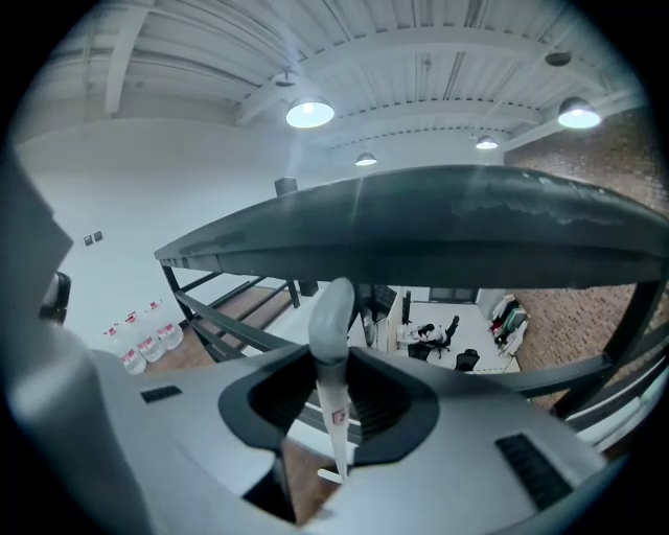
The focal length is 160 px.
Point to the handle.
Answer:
(331, 313)

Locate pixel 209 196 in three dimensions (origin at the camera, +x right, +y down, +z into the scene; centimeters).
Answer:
(-192.4, -104.4, 197.0)

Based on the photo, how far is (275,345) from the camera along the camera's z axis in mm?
302

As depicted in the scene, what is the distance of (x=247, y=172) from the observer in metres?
2.484

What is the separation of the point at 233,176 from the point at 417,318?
6422mm

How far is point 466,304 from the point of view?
4982mm

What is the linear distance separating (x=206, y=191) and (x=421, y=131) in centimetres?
595.0

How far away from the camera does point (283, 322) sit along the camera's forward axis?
4.682 ft

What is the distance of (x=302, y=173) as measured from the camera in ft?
12.714

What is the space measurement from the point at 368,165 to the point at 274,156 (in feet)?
10.508

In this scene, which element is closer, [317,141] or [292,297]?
[292,297]

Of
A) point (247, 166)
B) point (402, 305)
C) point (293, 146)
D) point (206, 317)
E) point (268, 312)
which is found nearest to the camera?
point (206, 317)

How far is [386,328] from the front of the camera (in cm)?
319.8

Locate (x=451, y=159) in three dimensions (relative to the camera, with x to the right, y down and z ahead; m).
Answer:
(3.665, -3.288, 3.733)

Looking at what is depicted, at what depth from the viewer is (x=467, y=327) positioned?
13.327 feet

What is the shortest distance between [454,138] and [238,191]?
6.130m

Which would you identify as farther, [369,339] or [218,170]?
[369,339]

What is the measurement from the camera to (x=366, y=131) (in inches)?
151.74
